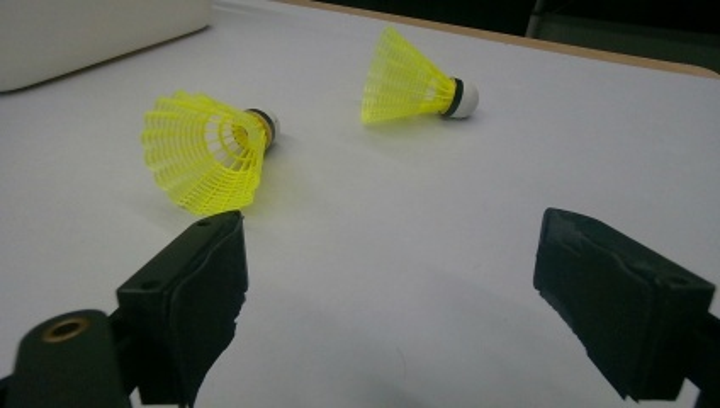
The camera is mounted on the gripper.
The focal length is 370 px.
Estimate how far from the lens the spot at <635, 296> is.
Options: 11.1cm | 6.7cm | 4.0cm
6.7cm
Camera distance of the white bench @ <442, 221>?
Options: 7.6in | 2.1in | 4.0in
7.6in
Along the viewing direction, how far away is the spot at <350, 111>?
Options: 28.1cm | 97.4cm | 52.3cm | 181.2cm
28.1cm
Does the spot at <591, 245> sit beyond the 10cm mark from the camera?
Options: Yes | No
No
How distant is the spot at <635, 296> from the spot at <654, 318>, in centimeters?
0.4cm.
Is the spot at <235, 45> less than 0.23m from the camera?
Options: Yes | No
No
